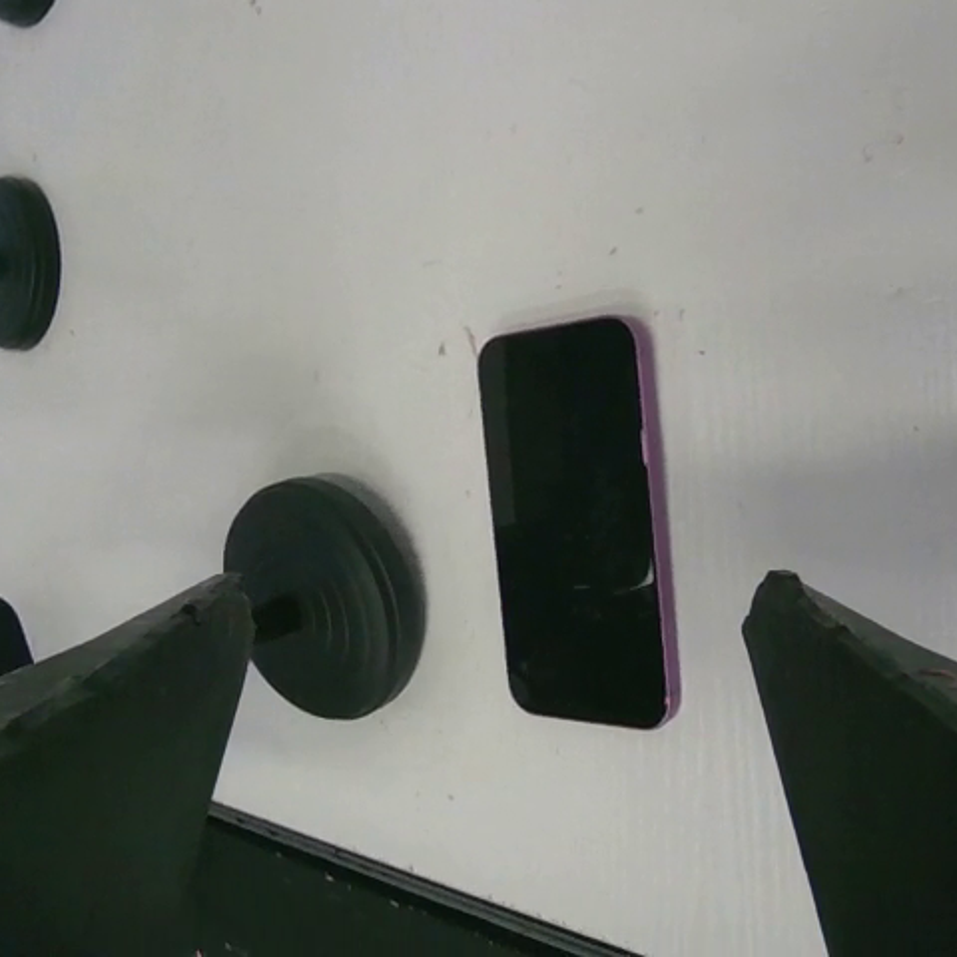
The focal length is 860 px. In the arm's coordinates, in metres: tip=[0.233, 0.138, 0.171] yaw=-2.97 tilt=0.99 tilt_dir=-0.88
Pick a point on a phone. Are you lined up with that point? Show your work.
Phone: at (565, 373)
Spot straight below the gripper: (803, 515)
Gap right in the picture ~ -0.082 m
Gap up in the picture ~ 0.048 m
Picture right, in the arm's axes = (cos(yaw), sin(yaw)) = (cos(-2.97), sin(-2.97)) = (-0.985, -0.171)
Picture up, in the arm's axes = (-sin(yaw), cos(yaw)) = (0.171, -0.985)
Move = gap right * picture right + gap up * picture up = -0.082 * (-0.985, -0.171) + 0.048 * (0.171, -0.985) = (0.089, -0.033) m
Target = tip + move = (0.233, 0.138) + (0.089, -0.033) = (0.322, 0.105) m
Distance to move = sqrt(0.089**2 + (-0.033)**2) = 0.095 m
Lined up (within 0.02 m)? 0.095 >= 0.02, so no
